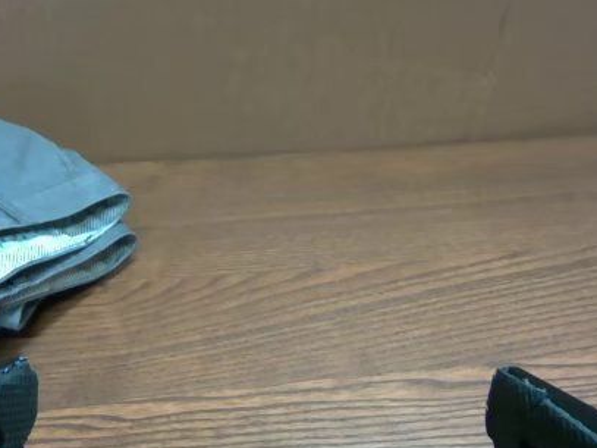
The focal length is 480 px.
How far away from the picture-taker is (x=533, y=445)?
8.5 cm

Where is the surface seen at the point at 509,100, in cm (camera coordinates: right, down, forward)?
(27.8, -16.3, 64.5)

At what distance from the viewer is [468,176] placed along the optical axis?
573 mm

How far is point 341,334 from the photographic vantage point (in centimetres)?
34.7

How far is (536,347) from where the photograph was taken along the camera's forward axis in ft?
1.122

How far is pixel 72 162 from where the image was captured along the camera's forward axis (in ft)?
1.292

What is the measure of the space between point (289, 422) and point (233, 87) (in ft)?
1.328

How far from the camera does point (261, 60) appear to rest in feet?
1.814

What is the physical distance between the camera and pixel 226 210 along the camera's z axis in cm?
49.4

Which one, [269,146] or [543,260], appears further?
[269,146]

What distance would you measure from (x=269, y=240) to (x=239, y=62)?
23.0 centimetres

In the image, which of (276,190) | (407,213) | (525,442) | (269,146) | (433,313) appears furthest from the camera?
(269,146)

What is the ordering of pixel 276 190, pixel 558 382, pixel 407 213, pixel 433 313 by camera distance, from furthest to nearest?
pixel 276 190
pixel 407 213
pixel 433 313
pixel 558 382

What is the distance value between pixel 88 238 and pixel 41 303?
66 millimetres

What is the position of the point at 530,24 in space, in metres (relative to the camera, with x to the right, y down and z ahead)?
(0.278, -0.241, 0.587)

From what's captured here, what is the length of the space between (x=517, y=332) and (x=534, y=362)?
0.027 metres

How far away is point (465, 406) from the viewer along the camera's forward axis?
0.297 meters

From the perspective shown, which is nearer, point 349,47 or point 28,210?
point 28,210

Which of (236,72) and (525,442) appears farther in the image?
(236,72)

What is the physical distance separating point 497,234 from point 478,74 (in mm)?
249

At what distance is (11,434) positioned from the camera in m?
0.084

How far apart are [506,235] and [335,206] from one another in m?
0.167

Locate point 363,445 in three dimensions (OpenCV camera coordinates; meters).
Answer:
(0.036, 0.124, 0.272)
